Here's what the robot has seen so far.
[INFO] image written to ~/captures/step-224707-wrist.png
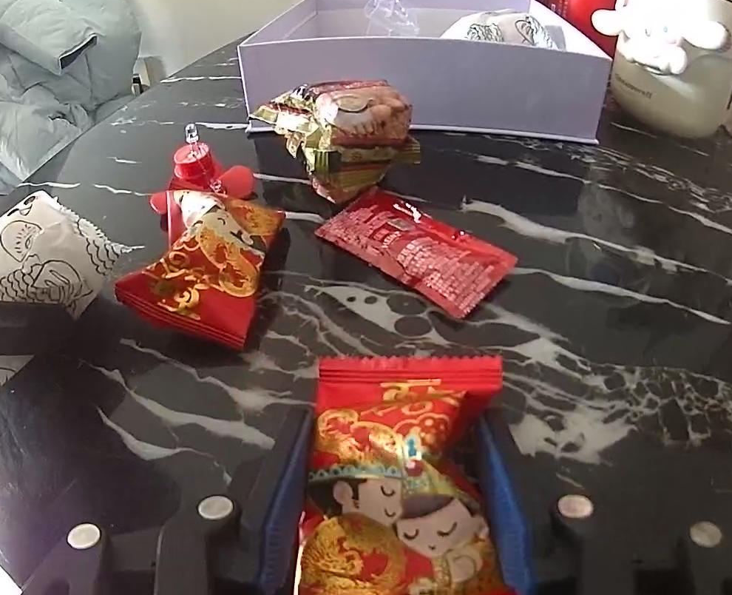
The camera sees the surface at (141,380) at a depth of 14.8 cm.
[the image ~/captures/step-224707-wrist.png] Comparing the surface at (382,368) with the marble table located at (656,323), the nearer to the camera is the surface at (382,368).
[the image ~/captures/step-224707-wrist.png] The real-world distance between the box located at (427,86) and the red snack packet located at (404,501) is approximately 22.6 cm.
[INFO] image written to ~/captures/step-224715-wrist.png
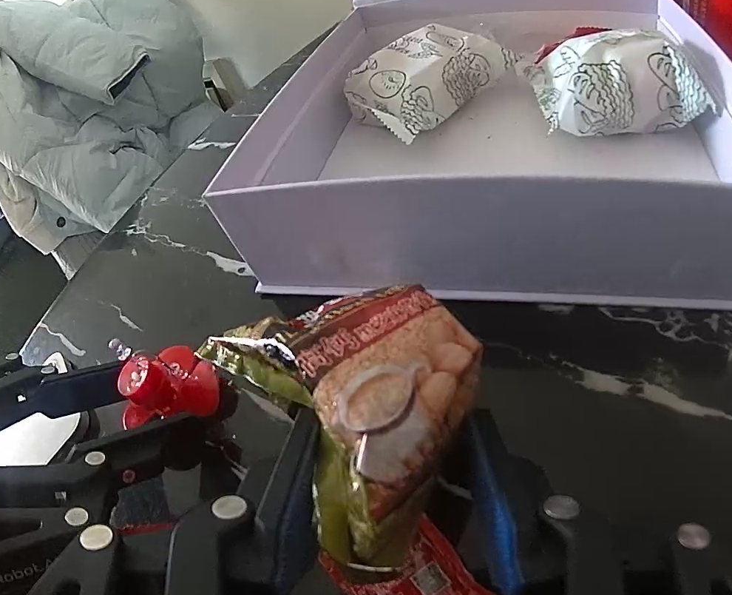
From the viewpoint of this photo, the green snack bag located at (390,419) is 9.8 cm away.
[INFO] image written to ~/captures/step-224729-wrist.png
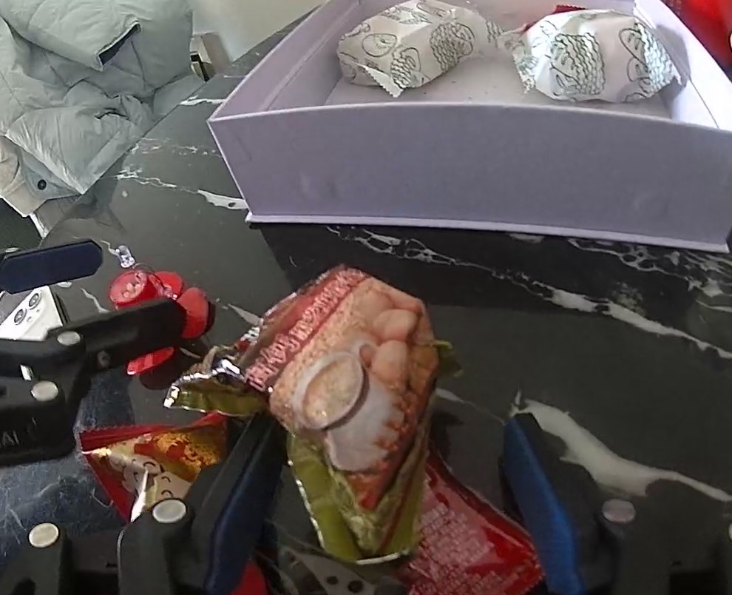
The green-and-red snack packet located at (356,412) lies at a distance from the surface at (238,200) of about 17.4 cm.
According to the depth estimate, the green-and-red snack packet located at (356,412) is 9.3 cm from the camera.
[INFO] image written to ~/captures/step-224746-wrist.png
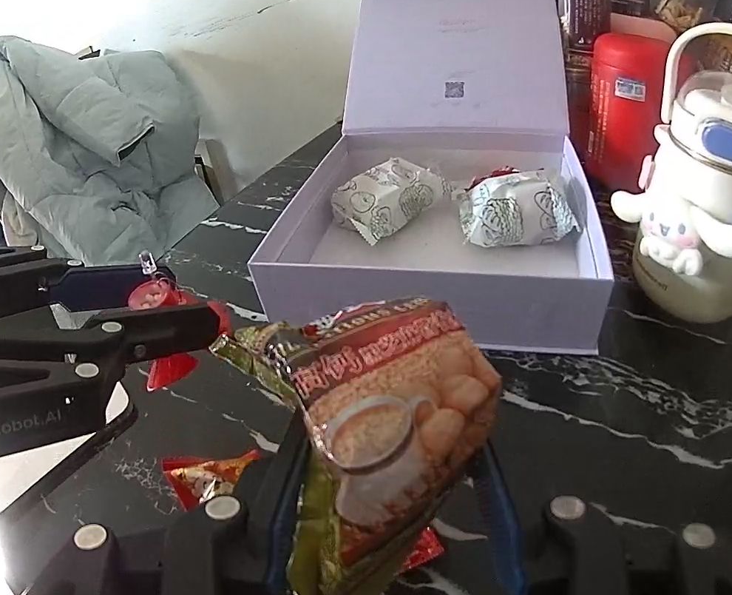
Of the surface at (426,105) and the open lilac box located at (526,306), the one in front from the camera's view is the open lilac box located at (526,306).
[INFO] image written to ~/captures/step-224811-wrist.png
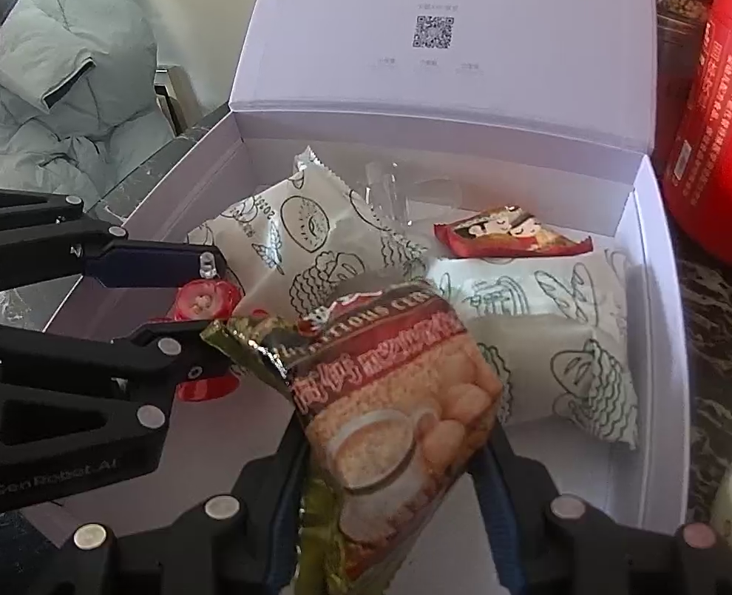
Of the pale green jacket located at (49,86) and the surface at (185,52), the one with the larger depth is the surface at (185,52).
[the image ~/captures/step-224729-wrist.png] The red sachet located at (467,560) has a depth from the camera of 10.6 cm.
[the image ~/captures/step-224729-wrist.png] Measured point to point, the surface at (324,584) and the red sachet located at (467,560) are 4.3 cm apart.
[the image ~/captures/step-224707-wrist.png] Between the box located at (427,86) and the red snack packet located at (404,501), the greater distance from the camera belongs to the box.
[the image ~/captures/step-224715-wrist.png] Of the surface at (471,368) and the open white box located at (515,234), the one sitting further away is the open white box located at (515,234).
